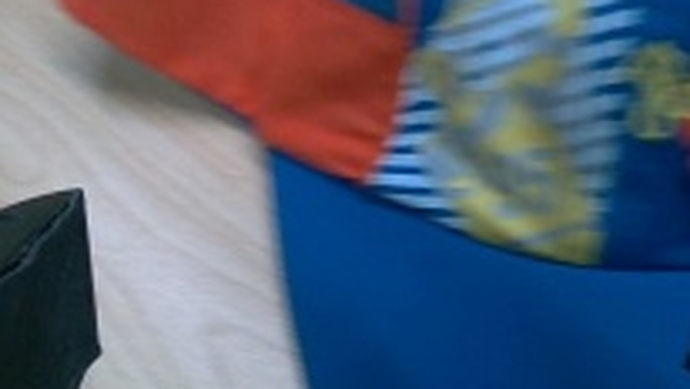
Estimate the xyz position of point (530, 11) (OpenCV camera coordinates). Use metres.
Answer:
(0.031, -0.030, 0.121)

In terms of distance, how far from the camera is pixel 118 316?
0.485 ft

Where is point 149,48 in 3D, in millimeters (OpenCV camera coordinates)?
(-45, -33, 165)

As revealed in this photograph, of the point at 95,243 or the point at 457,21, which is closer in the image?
the point at 457,21

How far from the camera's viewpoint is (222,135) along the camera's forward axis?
0.567ft

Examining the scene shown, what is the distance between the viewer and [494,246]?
0.144 metres

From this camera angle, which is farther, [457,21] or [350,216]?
[350,216]

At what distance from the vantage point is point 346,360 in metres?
0.144

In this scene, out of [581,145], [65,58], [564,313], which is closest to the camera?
[581,145]

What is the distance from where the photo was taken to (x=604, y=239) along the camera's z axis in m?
0.131

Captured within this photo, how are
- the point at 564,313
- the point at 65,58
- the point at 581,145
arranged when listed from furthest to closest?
the point at 65,58 > the point at 564,313 > the point at 581,145

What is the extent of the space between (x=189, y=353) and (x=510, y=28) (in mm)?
87

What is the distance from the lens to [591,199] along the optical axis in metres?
0.128

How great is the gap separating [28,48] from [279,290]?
0.300ft

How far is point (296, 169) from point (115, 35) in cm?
5.1

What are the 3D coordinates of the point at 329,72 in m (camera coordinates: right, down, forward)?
(-0.003, -0.025, 0.150)

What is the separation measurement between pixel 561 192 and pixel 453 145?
0.070 feet

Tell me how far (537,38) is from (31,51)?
4.97 inches

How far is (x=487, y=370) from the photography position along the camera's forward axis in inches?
5.61

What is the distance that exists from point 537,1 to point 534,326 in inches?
2.50

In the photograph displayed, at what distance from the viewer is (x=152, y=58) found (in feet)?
0.546

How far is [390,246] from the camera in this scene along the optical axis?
15.3 cm

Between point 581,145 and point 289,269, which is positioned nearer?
point 581,145
